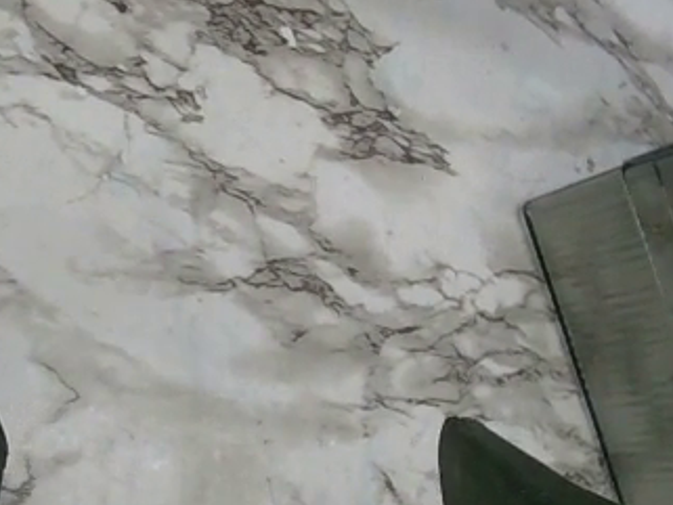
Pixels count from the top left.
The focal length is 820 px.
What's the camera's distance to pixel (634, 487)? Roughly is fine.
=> Its depth is about 365 mm.
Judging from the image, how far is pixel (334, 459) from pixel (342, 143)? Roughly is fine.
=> Looks like 118 mm.
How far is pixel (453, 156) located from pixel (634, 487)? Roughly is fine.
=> That's roughly 165 mm.
